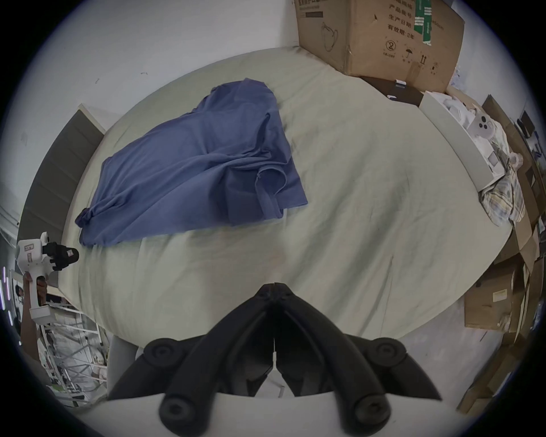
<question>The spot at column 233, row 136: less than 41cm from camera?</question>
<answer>Yep.</answer>
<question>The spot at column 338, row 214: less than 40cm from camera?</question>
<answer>Yep.</answer>
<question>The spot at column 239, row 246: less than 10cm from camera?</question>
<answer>Nope.</answer>
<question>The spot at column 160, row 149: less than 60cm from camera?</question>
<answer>Yep.</answer>
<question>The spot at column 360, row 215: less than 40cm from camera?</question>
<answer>Yep.</answer>
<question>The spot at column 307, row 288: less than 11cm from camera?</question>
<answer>Nope.</answer>
